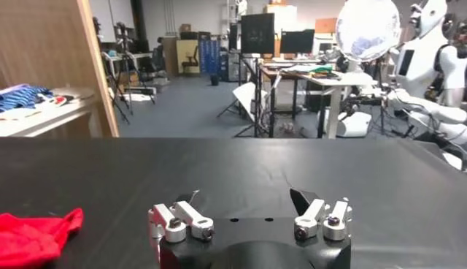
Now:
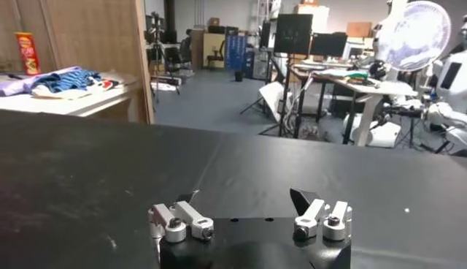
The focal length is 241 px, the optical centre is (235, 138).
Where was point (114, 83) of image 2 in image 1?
[68, 98]
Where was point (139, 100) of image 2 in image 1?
[99, 113]
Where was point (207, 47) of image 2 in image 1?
[181, 54]
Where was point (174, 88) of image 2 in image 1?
[149, 98]
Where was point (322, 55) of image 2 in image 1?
[292, 53]
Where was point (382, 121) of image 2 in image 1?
[350, 112]
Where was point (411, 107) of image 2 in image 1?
[373, 95]
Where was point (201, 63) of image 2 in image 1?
[176, 70]
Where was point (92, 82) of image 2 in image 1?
[41, 100]
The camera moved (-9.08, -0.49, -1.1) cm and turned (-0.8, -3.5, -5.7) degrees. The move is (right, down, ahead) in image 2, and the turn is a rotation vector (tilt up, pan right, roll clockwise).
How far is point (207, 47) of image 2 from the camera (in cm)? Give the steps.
Match in image 1: (181, 54)
Lens distortion: small
Corrected for the turn = (181, 54) rotated by (0.8, 3.5, 5.7) degrees = (205, 47)
Shift in x = 205 − 207 = -2 px, too small to triangulate
Estimated depth ≈ 673.6 cm
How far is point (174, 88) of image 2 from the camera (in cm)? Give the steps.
Match in image 1: (149, 98)
Lens distortion: small
Corrected for the turn = (149, 98) rotated by (0.8, 3.5, 5.7) degrees = (169, 88)
Shift in x = 169 − 174 = -5 px, too small to triangulate
Estimated depth ≈ 449.9 cm
